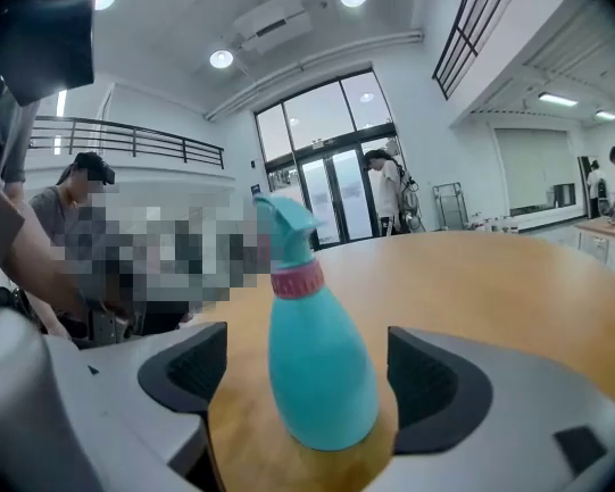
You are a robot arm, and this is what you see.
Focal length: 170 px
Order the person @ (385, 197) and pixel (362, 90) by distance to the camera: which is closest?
the person @ (385, 197)
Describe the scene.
A turquoise spray bottle stands on a round-edged wooden table between the dark-tipped jaws of a gripper. Behind it is a bright, white-walled room with tall glass doors, black railings and a few people. Part of the left side is pixelated.
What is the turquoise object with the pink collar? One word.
Sprayer
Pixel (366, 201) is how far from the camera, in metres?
approx. 3.67 metres
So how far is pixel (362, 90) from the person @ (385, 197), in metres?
approx. 3.62 metres
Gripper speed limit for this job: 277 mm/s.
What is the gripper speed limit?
277 mm/s
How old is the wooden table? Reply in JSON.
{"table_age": null, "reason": "can't tell from the photo"}
